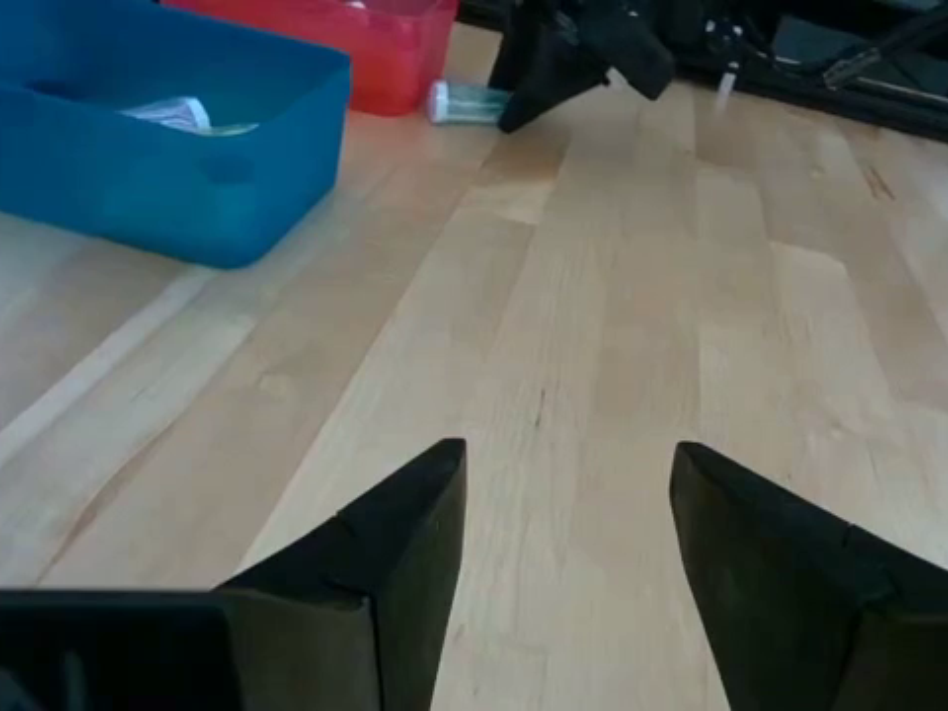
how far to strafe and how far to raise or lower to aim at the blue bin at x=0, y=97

21.1 centimetres to the left and 6.8 centimetres up should do it.

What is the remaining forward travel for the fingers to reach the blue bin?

Around 17.0 centimetres forward.

